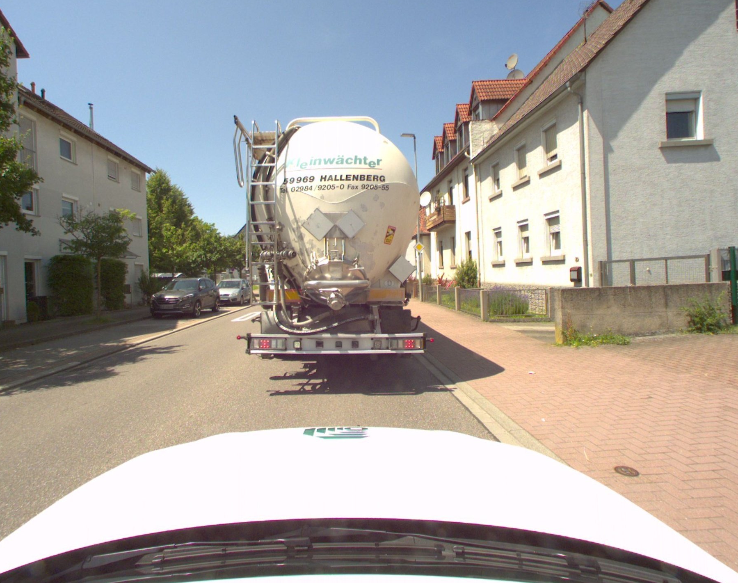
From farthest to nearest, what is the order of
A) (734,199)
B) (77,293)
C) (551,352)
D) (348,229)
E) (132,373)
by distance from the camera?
(77,293), (734,199), (551,352), (132,373), (348,229)

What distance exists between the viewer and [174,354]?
816cm

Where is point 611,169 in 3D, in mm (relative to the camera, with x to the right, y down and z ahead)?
(6660, -3377, 11696)

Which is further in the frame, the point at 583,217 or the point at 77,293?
the point at 77,293

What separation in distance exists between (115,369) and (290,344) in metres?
4.00

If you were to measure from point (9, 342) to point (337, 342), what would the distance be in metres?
9.19

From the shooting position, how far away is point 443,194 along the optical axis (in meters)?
25.8

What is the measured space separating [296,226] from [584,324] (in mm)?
5872

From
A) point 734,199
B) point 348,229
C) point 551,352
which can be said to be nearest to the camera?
point 348,229

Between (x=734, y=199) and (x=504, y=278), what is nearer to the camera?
(x=734, y=199)

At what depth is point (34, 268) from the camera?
14.5 meters

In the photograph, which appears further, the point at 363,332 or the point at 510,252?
the point at 510,252

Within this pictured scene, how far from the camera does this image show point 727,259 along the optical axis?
8247 mm

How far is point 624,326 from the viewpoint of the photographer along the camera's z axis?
26.3 feet

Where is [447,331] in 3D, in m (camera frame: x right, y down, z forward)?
(1.92, 0.99, 10.40)

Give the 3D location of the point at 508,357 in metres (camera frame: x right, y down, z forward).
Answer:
(2.33, 1.10, 7.15)

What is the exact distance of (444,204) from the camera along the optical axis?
25.9 m

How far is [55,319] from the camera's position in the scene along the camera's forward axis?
47.3 ft

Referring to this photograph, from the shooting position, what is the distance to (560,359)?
22.0 ft

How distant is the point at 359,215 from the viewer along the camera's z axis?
5277 mm

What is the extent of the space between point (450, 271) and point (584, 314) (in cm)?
1772

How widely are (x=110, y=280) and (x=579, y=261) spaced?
18797 mm

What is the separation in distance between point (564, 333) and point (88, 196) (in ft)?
67.1
